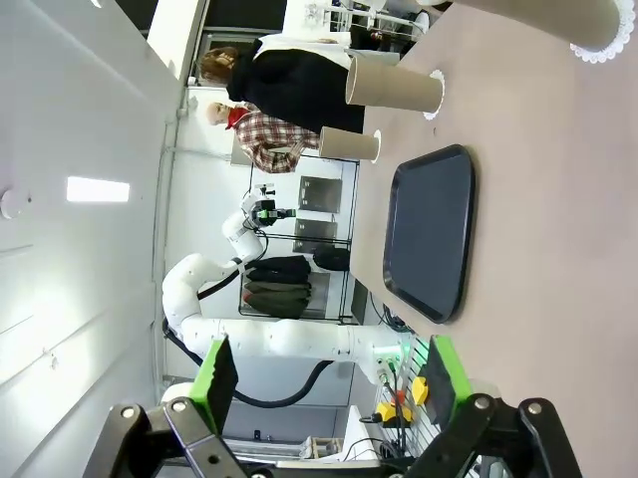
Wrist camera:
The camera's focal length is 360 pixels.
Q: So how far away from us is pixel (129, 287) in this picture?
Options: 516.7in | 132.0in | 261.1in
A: 132.0in
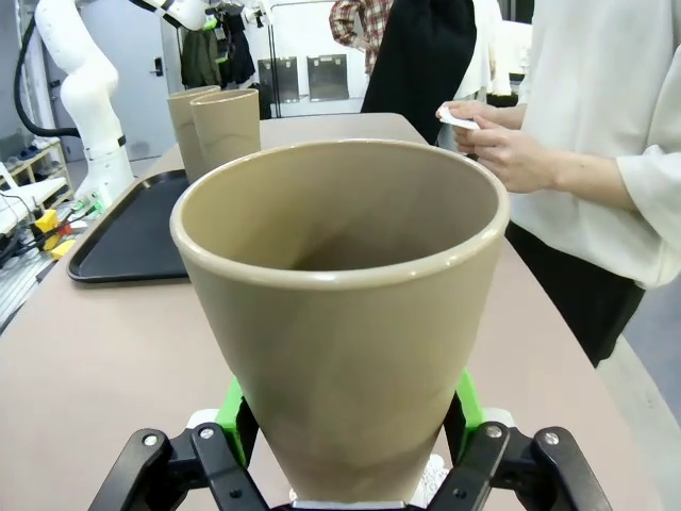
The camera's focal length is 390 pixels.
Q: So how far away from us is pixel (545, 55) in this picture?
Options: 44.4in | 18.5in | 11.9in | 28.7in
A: 18.5in
